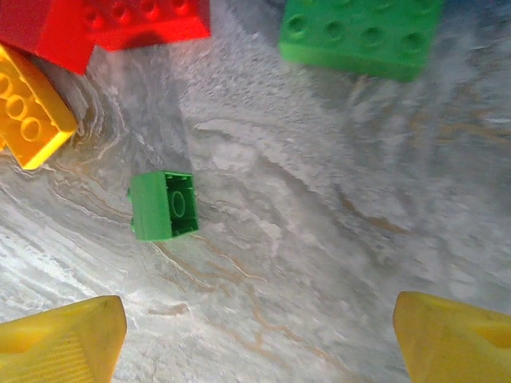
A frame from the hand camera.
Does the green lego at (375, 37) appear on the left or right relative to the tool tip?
right
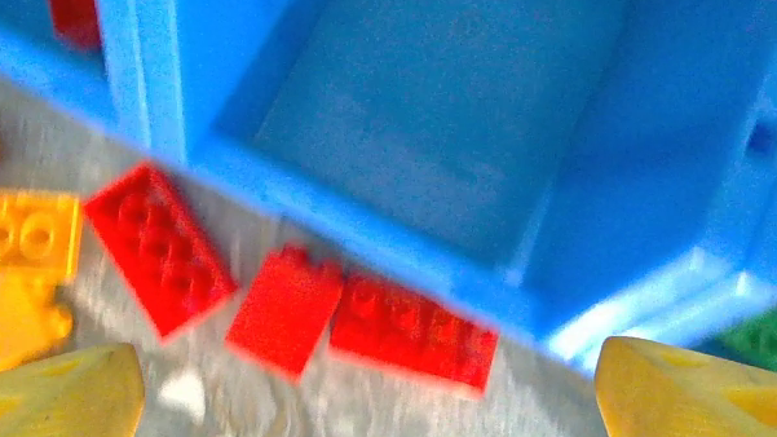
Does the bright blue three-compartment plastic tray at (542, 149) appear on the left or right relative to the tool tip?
right
